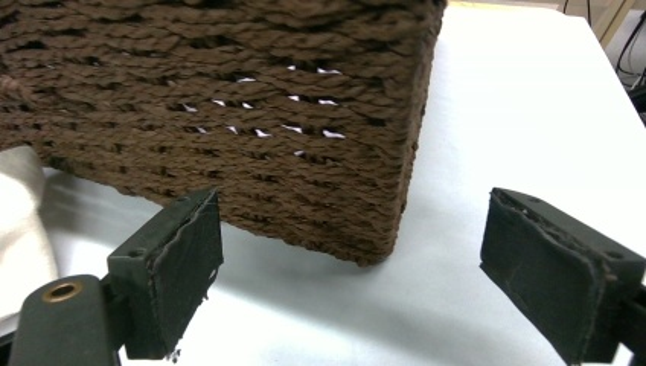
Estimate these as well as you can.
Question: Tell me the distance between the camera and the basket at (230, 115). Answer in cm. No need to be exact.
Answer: 11 cm

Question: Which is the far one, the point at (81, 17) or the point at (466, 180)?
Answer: the point at (466, 180)

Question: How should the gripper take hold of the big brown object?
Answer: Pinch it gently by a wall or edge so the strands aren't crushed or snagged.

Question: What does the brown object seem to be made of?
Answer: It seems to be made of twisted brown cord or fibre woven together.

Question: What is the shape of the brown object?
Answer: Boxy, with a rounded corner

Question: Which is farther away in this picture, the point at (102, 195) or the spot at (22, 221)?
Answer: the point at (102, 195)

